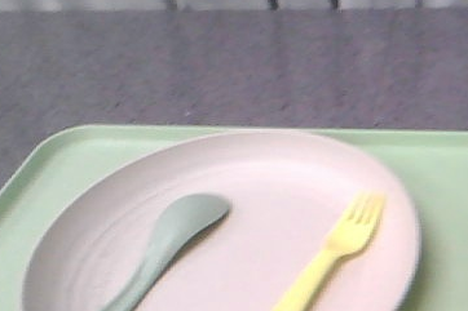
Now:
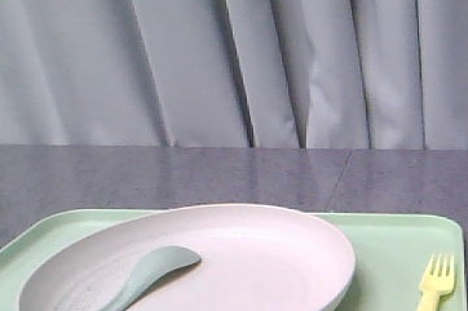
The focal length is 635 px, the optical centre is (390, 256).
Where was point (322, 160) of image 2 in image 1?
[362, 29]
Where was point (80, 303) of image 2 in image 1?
[97, 281]
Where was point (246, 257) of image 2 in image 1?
[284, 203]
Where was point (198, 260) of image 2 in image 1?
[228, 208]
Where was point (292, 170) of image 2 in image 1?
[329, 48]
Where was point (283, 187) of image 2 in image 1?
[320, 77]
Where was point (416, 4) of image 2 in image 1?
out of view
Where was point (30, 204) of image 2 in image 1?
[26, 109]
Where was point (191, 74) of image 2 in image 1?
out of view
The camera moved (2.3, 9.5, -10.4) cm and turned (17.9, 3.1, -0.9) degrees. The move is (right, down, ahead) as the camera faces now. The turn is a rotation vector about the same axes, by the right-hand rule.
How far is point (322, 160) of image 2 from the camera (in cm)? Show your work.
Match in image 1: (362, 29)
Lens distortion: small
Corrected for the turn = (362, 29) rotated by (-17.9, -3.1, 0.9) degrees = (332, 235)
Disparity in y = 235 - 160 = 75 px
Pixels from centre = 235 - 256 = -21 px
Depth = (focal length * move down - pixels from centre * move ahead) / disparity = (635 * 9.5 - (-21) * (-10.4)) / 75 = (6032.5 - 218.4) / 75 = 5814.1 / 75 = 77.5 cm
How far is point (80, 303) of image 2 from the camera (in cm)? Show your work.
Match in image 1: (97, 281)
Lens distortion: small
Corrected for the turn = (97, 281) rotated by (-17.9, -3.1, 0.9) degrees = (31, 487)
Disparity in y = 487 - 303 = 184 px
Pixels from centre = 487 - 256 = 231 px
Depth = (focal length * move down - pixels from centre * move ahead) / disparity = (635 * 9.5 - 231 * (-10.4)) / 184 = (6032.5 - (-2402.4)) / 184 = 8434.9 / 184 = 45.8 cm
